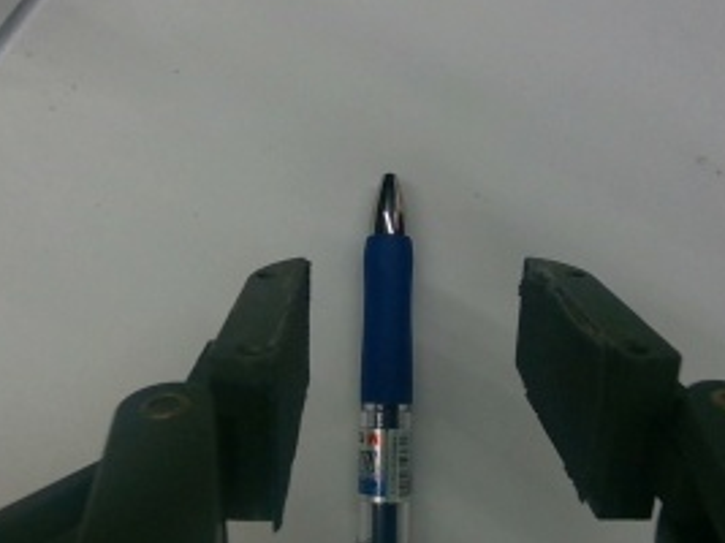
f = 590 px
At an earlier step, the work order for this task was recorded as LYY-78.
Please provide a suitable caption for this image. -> A blue pen lies between the open jaws of a gripper.
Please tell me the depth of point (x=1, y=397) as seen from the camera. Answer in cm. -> 13.7
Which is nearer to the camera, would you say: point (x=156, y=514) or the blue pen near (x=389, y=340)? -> point (x=156, y=514)
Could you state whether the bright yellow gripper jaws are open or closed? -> The gripper jaws are open, but they are dark rather than bright yellow.
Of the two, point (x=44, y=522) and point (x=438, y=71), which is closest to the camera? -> point (x=44, y=522)
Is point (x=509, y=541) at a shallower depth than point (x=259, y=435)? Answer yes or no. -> No.
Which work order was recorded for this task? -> Work order LYY-78.
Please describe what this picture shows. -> The picture shows a pen with a blue grip and a metallic tip lying on a pale surface between the two dark jaws of a gripper.
